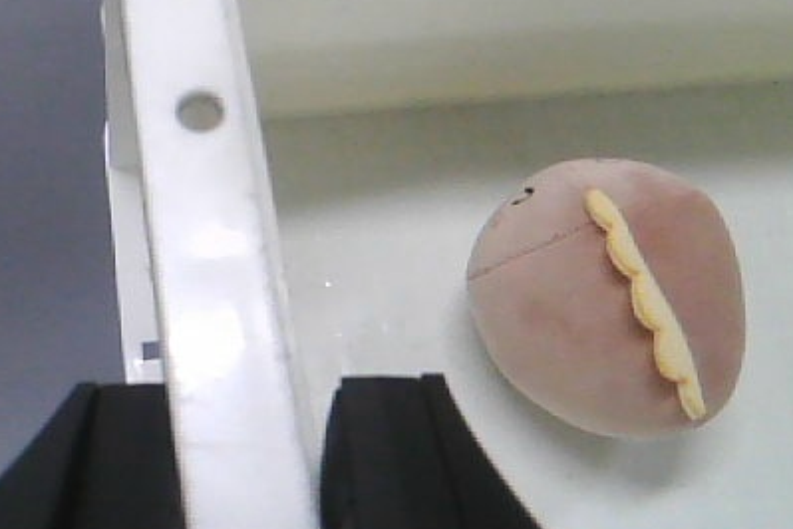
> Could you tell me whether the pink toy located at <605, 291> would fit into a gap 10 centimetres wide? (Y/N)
Y
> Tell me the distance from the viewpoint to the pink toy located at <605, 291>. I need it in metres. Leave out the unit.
0.283
